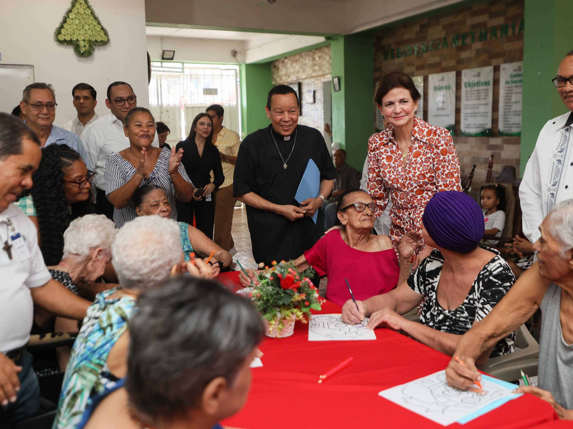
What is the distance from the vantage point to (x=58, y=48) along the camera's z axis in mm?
5917

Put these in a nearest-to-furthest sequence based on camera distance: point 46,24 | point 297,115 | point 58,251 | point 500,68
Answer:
point 58,251 < point 297,115 < point 46,24 < point 500,68

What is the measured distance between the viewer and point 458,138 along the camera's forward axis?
7997mm

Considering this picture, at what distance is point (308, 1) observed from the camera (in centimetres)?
889

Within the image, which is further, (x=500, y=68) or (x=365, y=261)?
(x=500, y=68)

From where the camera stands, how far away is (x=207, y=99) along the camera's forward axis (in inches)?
536

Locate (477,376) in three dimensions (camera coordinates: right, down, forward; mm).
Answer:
(577, 492, 1576)

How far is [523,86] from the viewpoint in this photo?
6.06 m

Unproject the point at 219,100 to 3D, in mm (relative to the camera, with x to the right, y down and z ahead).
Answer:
(-1767, -2990, 13687)

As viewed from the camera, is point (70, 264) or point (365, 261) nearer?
point (70, 264)

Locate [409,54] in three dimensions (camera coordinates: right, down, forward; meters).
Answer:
(2.06, -2.70, 8.74)

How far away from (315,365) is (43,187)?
175 centimetres

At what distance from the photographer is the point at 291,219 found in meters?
3.50

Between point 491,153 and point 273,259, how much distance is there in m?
4.99

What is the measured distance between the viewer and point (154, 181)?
3662 millimetres

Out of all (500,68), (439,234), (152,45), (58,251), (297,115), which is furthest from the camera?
(152,45)

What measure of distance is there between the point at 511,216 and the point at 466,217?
388 centimetres

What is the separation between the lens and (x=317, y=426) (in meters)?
1.44

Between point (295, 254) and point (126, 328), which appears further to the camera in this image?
point (295, 254)

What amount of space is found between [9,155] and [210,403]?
1336 millimetres

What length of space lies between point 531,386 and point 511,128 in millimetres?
6199

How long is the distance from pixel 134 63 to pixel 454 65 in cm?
469

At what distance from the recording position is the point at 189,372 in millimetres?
822
